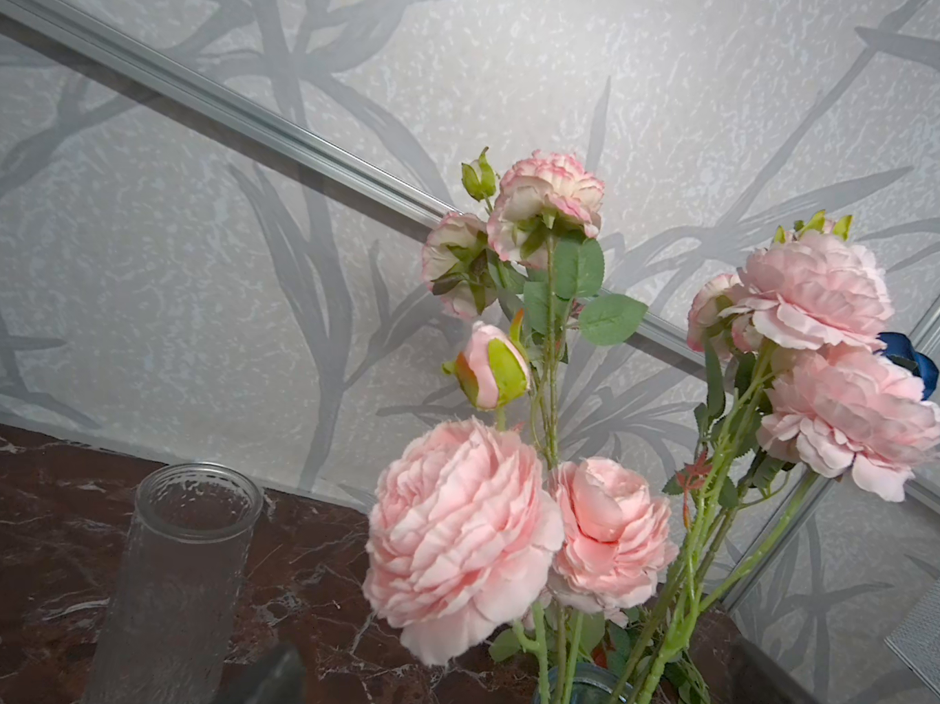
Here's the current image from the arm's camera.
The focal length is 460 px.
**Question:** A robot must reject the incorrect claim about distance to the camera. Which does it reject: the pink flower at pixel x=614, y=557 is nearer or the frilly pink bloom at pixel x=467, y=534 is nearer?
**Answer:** The pink flower is nearer.

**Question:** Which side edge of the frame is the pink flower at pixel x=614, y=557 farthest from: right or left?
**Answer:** Left.

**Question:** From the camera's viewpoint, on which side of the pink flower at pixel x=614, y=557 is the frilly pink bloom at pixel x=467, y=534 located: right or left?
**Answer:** Left.

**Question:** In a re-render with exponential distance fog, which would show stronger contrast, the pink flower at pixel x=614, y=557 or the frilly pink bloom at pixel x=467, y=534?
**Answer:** The frilly pink bloom.

